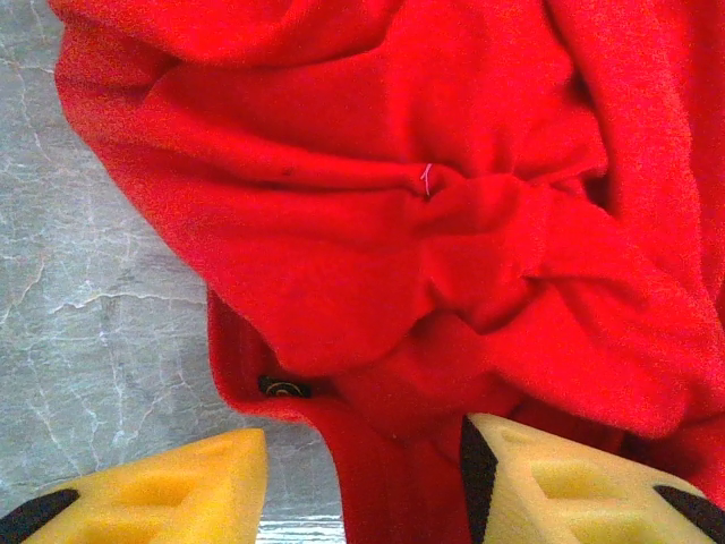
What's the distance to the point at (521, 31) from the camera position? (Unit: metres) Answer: 0.115 m from the camera.
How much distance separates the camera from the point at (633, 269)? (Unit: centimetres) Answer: Close to 11.6 cm.
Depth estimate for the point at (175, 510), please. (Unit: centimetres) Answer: I'd say 6.0 cm.
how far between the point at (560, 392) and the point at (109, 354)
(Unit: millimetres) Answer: Roughly 131 mm.
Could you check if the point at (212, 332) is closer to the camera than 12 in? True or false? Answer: True
